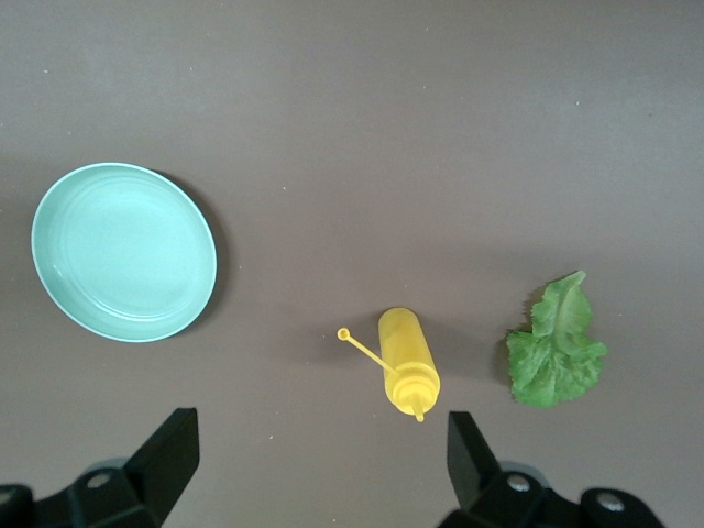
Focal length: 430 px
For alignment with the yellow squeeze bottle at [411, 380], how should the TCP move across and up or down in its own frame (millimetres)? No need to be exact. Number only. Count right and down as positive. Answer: 60, 57
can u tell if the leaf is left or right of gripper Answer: right
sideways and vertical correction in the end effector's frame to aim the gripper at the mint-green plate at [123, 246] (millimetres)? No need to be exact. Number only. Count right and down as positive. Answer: -245, -44
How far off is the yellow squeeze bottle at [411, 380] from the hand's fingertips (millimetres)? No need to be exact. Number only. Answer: 201
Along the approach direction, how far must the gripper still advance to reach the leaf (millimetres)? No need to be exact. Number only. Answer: 324
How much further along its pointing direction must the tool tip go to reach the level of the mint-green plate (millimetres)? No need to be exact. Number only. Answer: 320
